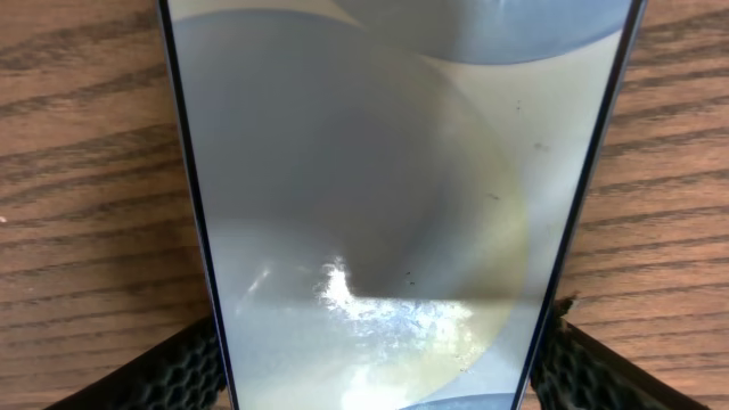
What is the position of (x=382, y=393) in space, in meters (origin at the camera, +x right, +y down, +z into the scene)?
(0.004, 0.048, 0.094)

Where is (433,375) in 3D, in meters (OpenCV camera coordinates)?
(0.017, 0.042, 0.092)

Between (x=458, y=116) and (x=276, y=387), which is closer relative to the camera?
(x=458, y=116)

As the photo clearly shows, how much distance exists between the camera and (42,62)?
0.224 ft

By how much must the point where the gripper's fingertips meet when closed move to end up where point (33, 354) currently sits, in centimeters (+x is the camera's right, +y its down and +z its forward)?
(-8.9, 0.7, 0.4)

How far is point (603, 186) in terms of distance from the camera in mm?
79

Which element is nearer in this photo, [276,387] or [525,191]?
[525,191]

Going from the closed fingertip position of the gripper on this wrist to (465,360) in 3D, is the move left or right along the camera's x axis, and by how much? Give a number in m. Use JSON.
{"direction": "right", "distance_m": 0.025}

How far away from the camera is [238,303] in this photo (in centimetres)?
8.2

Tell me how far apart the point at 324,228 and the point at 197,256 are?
1.33 inches

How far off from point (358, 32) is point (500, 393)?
0.091 m

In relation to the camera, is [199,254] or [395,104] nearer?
[395,104]

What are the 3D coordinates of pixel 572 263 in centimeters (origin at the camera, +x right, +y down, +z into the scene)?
(4.9, 1.4, 8.8)

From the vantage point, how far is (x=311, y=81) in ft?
0.204

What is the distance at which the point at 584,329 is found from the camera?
3.80 inches

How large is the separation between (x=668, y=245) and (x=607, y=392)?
0.040 m

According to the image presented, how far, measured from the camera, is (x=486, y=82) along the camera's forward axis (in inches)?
2.44

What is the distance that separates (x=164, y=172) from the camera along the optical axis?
7.7 centimetres

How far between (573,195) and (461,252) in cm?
2.4

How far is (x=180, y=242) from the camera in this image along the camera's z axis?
0.084 m

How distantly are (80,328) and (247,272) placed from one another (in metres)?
0.055

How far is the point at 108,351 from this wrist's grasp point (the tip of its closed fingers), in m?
0.069

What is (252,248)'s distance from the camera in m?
0.076
